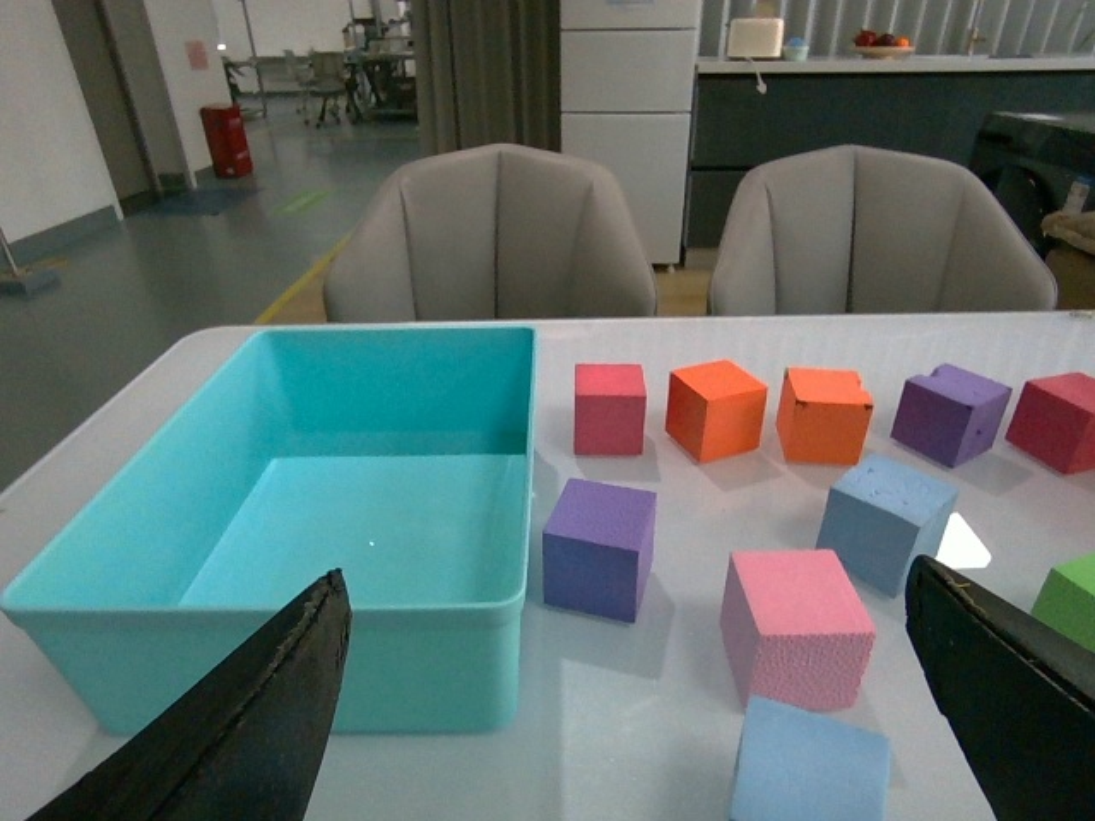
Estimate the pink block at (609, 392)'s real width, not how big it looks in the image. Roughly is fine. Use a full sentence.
The pink block at (609, 392) measures 6 cm across.

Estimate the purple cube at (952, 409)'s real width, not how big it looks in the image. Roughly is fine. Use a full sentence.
The purple cube at (952, 409) measures 8 cm across.

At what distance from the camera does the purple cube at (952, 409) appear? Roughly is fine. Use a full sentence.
The purple cube at (952, 409) is at a depth of 54 cm.

